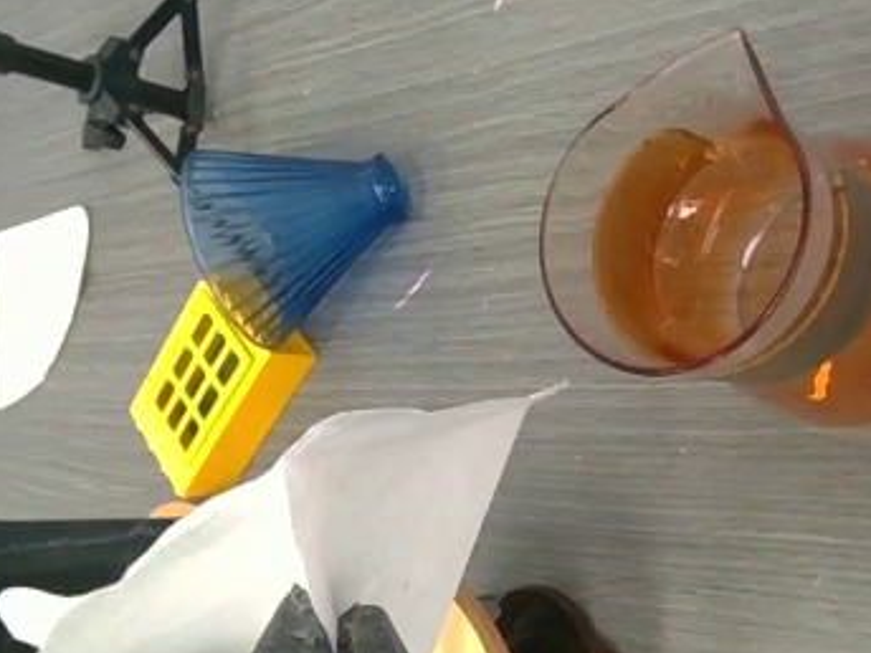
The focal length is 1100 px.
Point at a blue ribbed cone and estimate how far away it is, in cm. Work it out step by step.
Pixel: (287, 216)
Opposite edges: (222, 152), (345, 272)
Apparent size = √((345 - 222)² + (272 - 152)²) = 172 px
Physical size ≈ 7.4 cm
Depth = focal length × physical size / apparent size = 1100 × 7.4 / 172 = 47.3 cm
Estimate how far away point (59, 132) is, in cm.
68.8
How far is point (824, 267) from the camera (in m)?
0.252
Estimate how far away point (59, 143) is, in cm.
68.9
